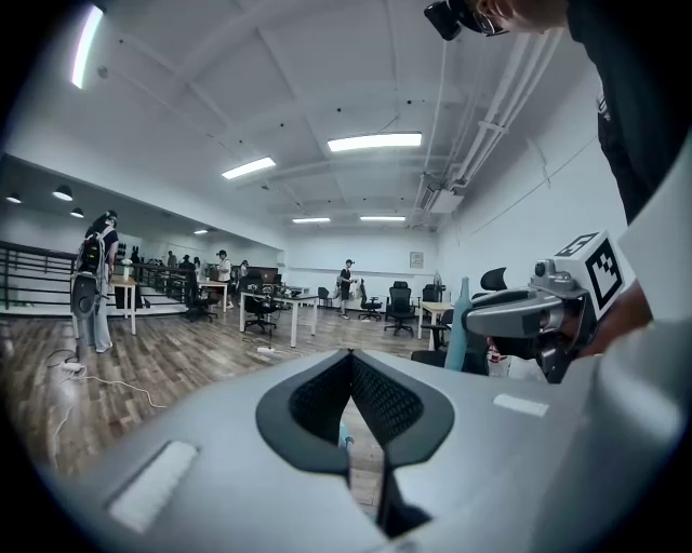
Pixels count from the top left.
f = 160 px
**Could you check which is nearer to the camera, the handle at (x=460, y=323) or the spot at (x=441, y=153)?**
The handle at (x=460, y=323)

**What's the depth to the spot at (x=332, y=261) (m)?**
5.667 m

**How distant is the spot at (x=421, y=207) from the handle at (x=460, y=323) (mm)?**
4081 mm

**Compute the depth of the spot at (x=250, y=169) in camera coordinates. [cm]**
217.9 cm

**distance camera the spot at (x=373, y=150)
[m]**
2.564 m

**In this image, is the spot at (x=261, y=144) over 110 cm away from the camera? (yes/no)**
Yes

